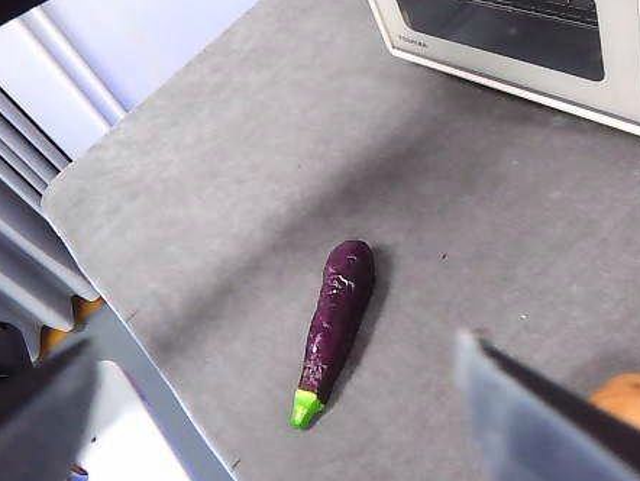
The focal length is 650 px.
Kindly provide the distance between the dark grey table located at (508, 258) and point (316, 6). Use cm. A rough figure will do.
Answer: 52 cm
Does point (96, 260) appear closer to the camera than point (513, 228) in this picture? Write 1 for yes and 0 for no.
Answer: 0
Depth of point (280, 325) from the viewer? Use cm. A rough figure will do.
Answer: 61 cm
